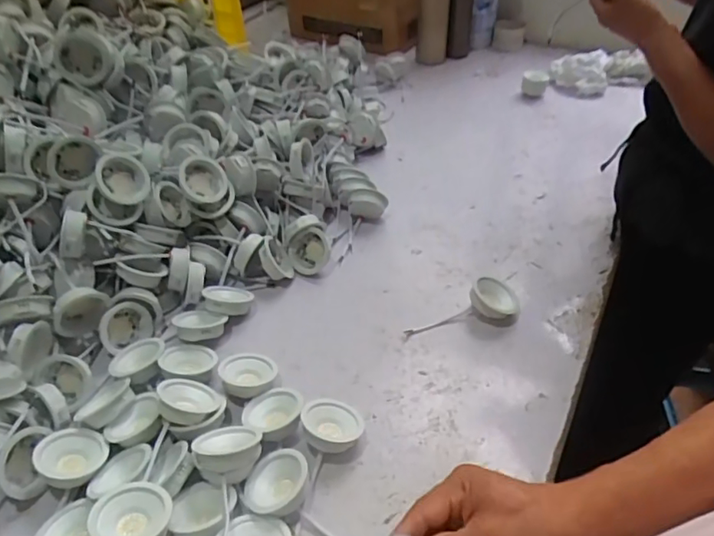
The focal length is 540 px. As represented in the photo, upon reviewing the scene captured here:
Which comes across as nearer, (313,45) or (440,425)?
(440,425)

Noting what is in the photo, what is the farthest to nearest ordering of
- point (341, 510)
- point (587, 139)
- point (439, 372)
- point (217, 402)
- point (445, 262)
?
point (587, 139)
point (445, 262)
point (439, 372)
point (217, 402)
point (341, 510)

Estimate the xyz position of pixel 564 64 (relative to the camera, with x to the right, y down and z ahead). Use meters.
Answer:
(0.488, -0.477, 1.265)

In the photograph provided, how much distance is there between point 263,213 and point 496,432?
18.32 inches

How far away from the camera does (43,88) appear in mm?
809

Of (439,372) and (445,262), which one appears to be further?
(445,262)

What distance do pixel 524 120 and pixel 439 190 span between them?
1.079 feet

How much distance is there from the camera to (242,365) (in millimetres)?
675

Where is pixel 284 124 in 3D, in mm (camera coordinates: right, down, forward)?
(-127, -252, 945)

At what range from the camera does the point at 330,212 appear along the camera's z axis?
90.9 cm

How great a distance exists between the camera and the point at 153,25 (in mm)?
1028

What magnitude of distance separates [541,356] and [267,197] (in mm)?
489

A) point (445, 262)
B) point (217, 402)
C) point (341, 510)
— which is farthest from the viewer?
point (445, 262)

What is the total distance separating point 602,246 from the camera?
2.770 ft

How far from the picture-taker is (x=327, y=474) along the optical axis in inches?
23.26

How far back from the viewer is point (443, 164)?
3.517 ft

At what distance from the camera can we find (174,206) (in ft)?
2.75

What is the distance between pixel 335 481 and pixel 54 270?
46.0 centimetres

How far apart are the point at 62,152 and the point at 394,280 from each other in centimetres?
49.5

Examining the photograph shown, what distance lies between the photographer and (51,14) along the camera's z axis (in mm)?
887

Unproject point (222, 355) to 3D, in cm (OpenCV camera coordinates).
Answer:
(-17.6, 11.4, 70.1)

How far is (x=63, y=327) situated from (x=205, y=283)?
0.20m

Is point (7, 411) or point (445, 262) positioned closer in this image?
point (7, 411)
